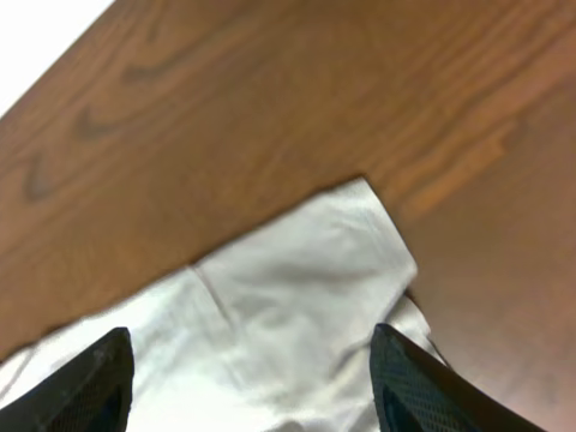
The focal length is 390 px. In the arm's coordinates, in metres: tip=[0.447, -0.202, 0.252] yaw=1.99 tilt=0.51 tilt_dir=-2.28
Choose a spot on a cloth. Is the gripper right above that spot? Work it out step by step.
Cloth: at (250, 325)
Where the gripper would land: (318, 262)
Error right in the picture ≈ -0.062 m
Error up in the picture ≈ -0.060 m
Picture right, in the arm's axes = (cos(yaw), sin(yaw)) = (cos(1.99), sin(1.99)) = (-0.407, 0.913)
Picture up, in the arm's axes = (-sin(yaw), cos(yaw)) = (-0.913, -0.407)
Move = error right × picture right + error up × picture up = -0.062 × (-0.407, 0.913) + (-0.060) × (-0.913, -0.407) = (0.080, -0.032) m
Target = tip + move = (0.447, -0.202) + (0.080, -0.032) = (0.527, -0.234) m
Distance to move = √(0.080² + (-0.032)²) = 0.086 m
Lined up (within 0.02 m)? 0.086 ≥ 0.02, so no
